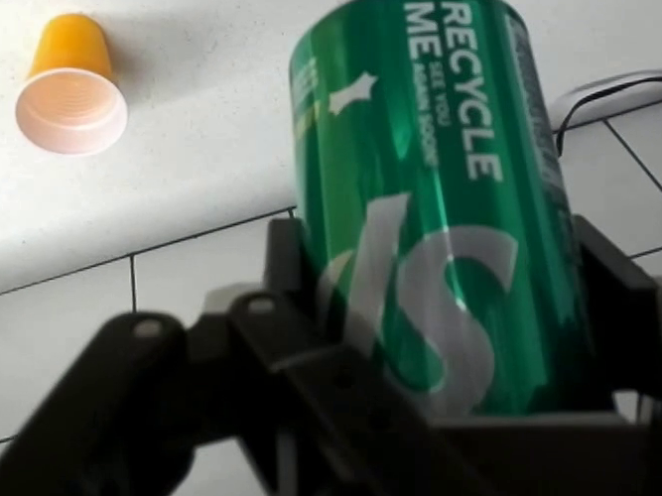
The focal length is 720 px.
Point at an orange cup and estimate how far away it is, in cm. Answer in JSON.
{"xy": [66, 89], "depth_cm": 62.9}
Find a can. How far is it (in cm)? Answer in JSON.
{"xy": [428, 168], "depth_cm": 13.3}
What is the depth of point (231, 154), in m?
0.818
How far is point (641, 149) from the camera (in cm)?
86.1
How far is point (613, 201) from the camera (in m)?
0.817
